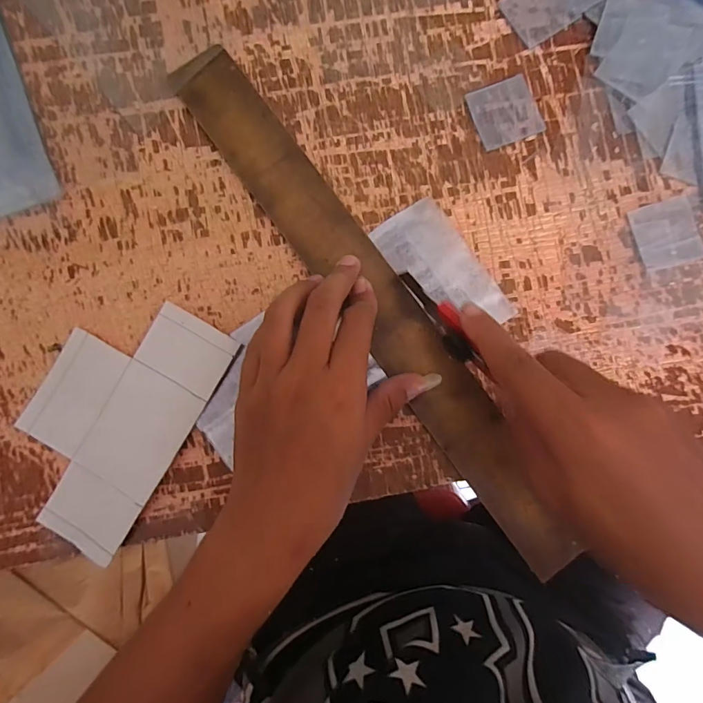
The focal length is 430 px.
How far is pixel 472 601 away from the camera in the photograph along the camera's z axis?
1.195 ft

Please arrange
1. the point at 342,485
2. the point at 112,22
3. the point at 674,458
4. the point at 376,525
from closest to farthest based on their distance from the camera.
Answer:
the point at 674,458 → the point at 342,485 → the point at 112,22 → the point at 376,525

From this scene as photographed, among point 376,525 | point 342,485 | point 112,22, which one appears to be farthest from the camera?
point 376,525

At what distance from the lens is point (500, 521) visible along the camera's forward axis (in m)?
0.289

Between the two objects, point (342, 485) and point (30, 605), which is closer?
point (342, 485)

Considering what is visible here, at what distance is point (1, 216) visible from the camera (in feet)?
0.987

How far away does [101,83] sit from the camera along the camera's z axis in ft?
1.028

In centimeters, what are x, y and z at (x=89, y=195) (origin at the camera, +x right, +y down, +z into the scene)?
(-18.6, -11.1, 30.6)

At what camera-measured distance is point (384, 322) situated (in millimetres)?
297

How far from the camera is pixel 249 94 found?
12.24 inches

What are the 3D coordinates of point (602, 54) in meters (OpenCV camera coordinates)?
(0.186, -0.219, 0.319)

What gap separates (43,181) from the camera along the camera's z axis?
0.993ft

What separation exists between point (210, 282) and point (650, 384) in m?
0.318

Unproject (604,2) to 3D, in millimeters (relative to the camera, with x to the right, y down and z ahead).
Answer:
(189, -261, 322)

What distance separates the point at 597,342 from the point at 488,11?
262 millimetres

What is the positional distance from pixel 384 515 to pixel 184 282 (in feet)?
1.006

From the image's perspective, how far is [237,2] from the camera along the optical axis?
1.060 ft

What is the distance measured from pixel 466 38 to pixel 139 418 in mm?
364

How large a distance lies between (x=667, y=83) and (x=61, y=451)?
49.9cm

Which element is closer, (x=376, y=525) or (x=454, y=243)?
(x=454, y=243)

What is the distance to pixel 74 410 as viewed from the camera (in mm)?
291

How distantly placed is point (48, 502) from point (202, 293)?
0.567ft

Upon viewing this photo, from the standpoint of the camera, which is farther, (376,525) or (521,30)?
(376,525)
